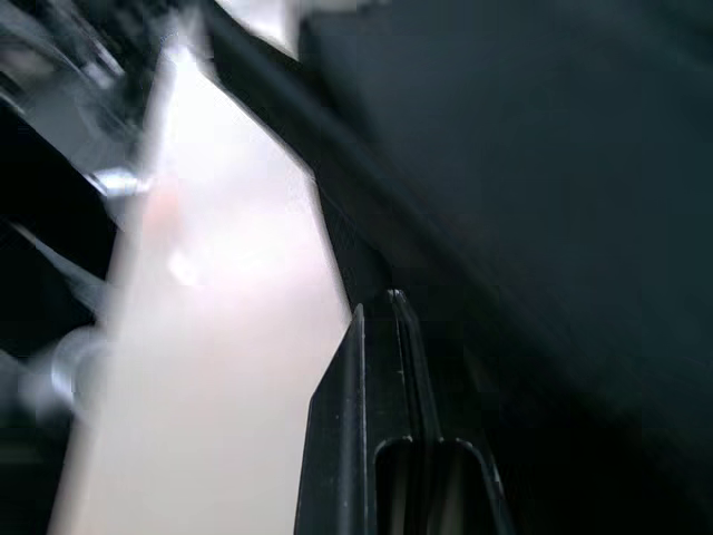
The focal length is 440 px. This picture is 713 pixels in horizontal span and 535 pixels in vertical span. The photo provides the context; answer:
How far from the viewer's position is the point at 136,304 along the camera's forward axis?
0.218 m

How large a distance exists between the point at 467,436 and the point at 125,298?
8.35 inches

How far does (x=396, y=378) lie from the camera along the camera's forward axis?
67 millimetres

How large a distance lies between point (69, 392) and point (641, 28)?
1.377 feet

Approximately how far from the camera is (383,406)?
6.2 cm

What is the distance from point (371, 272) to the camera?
0.354 feet

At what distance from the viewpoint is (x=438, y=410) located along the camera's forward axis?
6.1 cm

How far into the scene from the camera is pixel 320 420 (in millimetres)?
63

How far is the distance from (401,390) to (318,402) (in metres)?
0.013

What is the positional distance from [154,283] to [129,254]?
33 mm

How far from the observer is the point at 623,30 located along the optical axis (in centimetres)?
17.2

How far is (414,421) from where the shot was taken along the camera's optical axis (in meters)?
0.060

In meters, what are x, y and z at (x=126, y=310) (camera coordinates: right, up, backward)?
(-0.115, -0.022, -0.218)

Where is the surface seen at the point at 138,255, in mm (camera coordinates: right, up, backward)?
(-119, 5, -239)

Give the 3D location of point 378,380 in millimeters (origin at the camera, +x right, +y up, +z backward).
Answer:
(3, -17, -66)

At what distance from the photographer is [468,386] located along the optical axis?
0.064 metres
